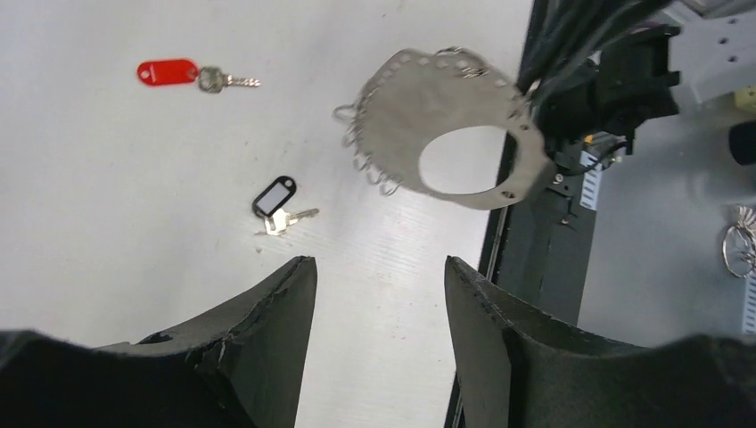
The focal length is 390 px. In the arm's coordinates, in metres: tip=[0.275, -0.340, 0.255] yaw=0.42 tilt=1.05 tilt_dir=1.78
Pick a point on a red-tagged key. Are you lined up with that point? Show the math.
Red-tagged key: at (164, 71)
Going straight down, the gripper lands at: (294, 267)
Gap right in the image ~ -0.121 m
Gap up in the image ~ 0.170 m
Image right, in the arm's axes = (cos(yaw), sin(yaw)) = (cos(0.42), sin(0.42)) = (0.913, 0.408)
Image up, in the arm's axes = (-sin(yaw), cos(yaw)) = (-0.408, 0.913)
Move = gap right * image right + gap up * image up = -0.121 * (0.913, 0.408) + 0.170 * (-0.408, 0.913) = (-0.180, 0.106) m
Goal = tip + move = (0.275, -0.340) + (-0.180, 0.106) = (0.095, -0.234) m
Distance to move = sqrt((-0.180)**2 + 0.106**2) = 0.209 m
Lined up (within 0.02 m)? 0.209 >= 0.02, so no
